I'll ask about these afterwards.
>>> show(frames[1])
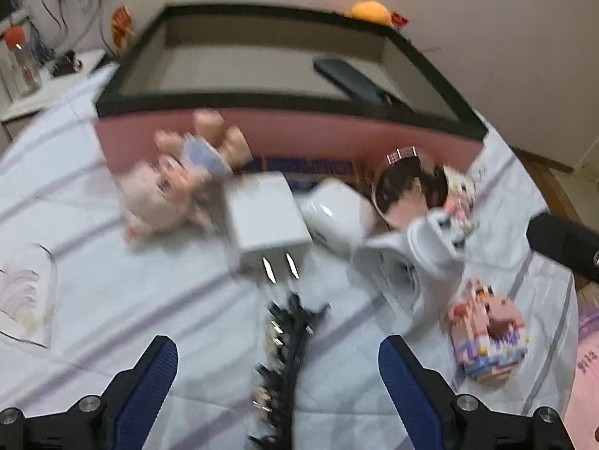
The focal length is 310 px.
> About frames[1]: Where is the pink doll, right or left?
left
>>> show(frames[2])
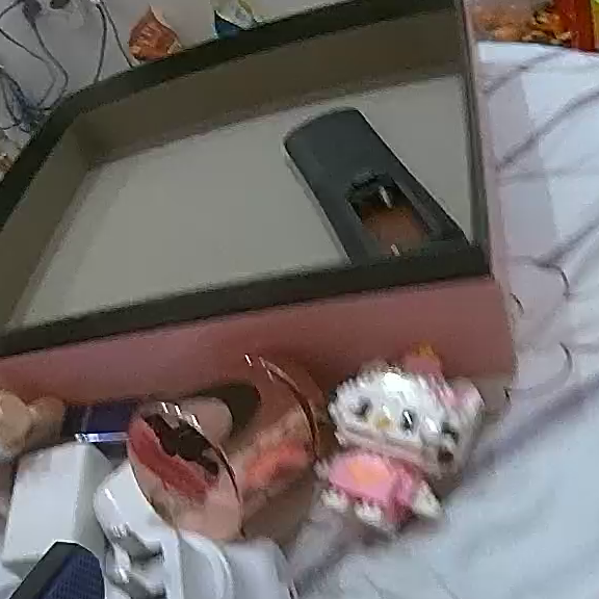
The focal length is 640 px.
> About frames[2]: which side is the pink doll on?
right
